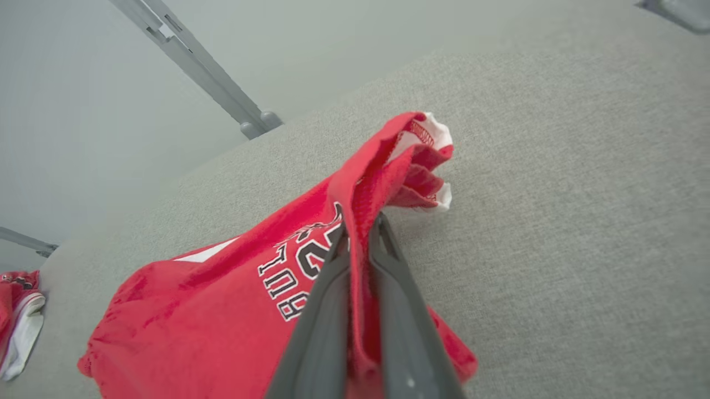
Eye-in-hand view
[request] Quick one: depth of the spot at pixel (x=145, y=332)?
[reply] 0.190 metres
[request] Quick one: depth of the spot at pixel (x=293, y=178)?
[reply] 0.284 metres
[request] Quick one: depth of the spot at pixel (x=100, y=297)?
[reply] 0.326 metres
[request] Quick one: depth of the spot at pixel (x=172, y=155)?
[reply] 0.762 metres
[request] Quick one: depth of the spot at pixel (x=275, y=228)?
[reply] 0.172 metres
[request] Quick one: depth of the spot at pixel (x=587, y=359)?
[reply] 0.126 metres
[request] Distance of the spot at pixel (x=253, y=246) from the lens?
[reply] 0.177 metres
